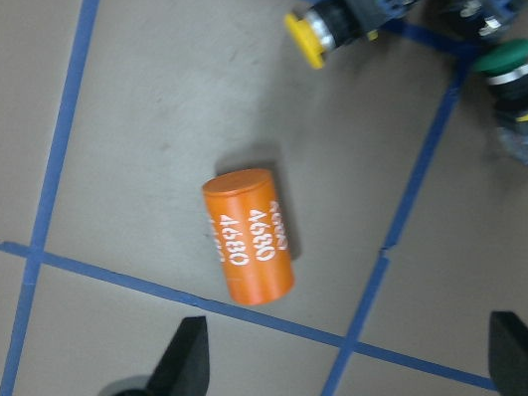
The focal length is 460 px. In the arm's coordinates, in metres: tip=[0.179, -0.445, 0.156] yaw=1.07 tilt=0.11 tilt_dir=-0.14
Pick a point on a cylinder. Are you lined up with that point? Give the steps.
Cylinder: at (241, 199)
Where the gripper would land: (317, 186)
Error right in the image ≈ -0.050 m
Error up in the image ≈ 0.004 m
Image right, in the arm's axes = (cos(yaw), sin(yaw)) = (cos(1.07), sin(1.07)) = (0.480, 0.877)
Image up, in the arm's axes = (-sin(yaw), cos(yaw)) = (-0.877, 0.480)
Move = error right × image right + error up × image up = -0.050 × (0.480, 0.877) + 0.004 × (-0.877, 0.480) = (-0.028, -0.042) m
Goal = tip + move = (0.179, -0.445) + (-0.028, -0.042) = (0.151, -0.487) m
Length of the move = √((-0.028)² + (-0.042)²) = 0.050 m
Lined up (within 0.02 m)? 0.050 ≥ 0.02, so no
